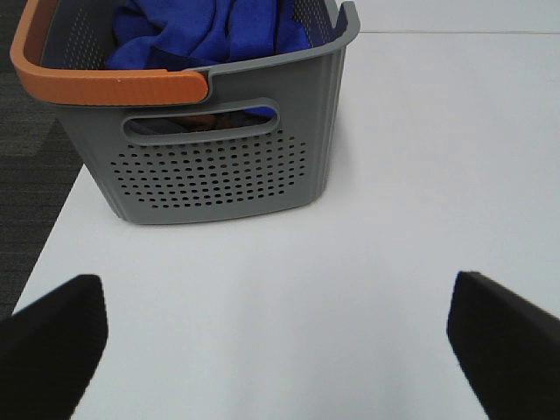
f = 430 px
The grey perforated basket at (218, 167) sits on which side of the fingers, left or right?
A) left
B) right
A

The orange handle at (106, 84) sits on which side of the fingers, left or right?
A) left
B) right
A

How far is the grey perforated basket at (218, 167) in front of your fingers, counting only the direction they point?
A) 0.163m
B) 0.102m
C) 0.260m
C

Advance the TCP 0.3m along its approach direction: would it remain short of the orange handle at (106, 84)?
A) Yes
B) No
B

